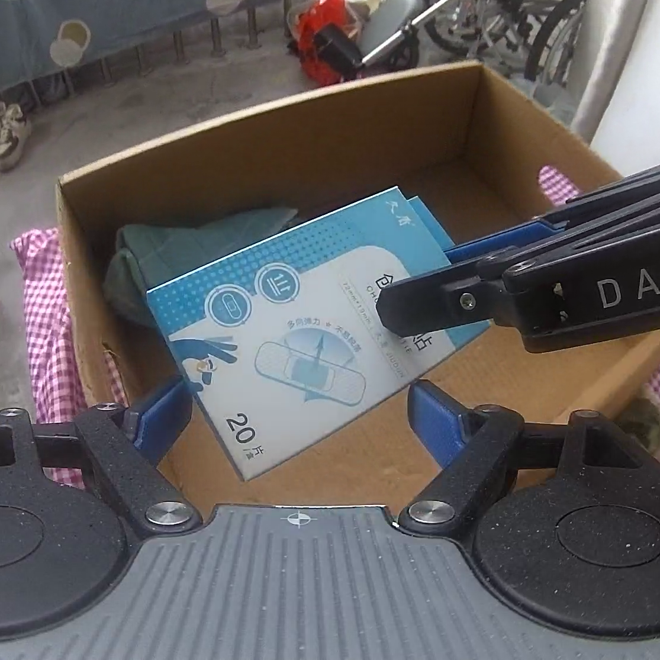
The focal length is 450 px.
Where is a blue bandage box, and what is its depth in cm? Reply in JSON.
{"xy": [299, 328], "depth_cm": 13.9}
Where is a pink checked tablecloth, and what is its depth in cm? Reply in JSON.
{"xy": [45, 316], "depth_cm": 30.9}
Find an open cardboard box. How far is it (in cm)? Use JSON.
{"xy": [276, 151], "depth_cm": 32.4}
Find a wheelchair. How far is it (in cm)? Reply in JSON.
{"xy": [489, 3], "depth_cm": 89.3}
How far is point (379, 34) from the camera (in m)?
0.949
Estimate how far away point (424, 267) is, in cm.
16.0
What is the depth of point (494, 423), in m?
0.091
